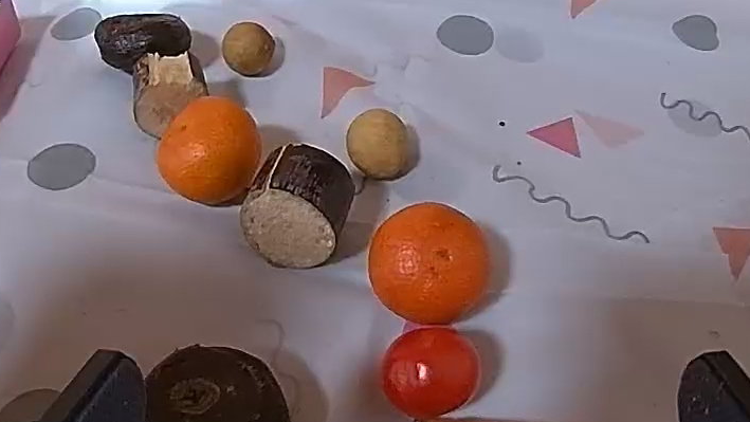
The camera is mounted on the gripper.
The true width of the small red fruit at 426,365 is 1.1 inches.
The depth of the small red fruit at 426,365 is 6.8 inches.
